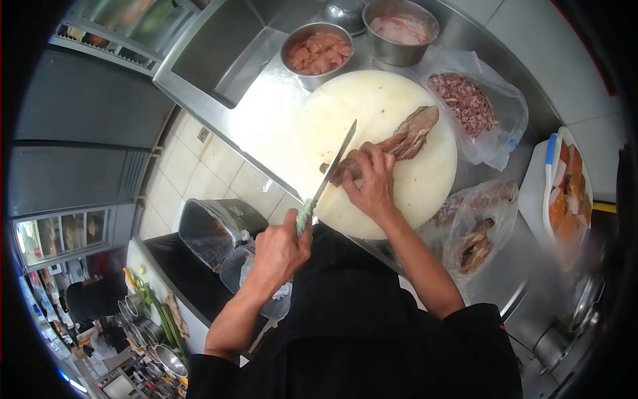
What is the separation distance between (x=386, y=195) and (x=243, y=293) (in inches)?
11.77

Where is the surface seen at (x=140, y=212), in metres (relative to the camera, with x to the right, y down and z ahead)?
(-1.727, 0.166, 1.377)

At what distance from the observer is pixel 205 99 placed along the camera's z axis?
54.6 cm

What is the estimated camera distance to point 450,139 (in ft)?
1.194

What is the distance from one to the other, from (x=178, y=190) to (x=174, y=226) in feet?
1.099

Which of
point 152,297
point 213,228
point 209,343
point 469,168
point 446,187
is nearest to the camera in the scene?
point 209,343

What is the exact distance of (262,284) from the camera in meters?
0.274

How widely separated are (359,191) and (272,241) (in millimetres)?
181

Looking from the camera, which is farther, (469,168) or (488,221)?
(469,168)

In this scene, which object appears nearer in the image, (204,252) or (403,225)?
(403,225)

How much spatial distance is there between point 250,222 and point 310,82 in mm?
862

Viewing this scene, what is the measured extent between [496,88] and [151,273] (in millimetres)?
1352

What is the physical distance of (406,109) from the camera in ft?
1.249

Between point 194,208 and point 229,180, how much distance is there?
1.345 feet

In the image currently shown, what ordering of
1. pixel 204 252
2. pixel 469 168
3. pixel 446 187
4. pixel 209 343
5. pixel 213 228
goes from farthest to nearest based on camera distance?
pixel 213 228 > pixel 204 252 > pixel 469 168 > pixel 446 187 > pixel 209 343

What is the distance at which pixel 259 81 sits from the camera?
52.0 cm

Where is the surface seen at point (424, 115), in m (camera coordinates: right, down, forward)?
(0.202, -0.153, 0.336)

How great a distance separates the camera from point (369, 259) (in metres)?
0.497

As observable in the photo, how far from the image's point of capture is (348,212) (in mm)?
422

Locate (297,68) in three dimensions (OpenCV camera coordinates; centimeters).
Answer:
(-5.5, -30.6, 42.7)

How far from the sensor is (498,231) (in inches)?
16.47

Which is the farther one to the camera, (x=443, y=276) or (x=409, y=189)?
(x=409, y=189)

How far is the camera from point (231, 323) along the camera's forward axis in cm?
25.8
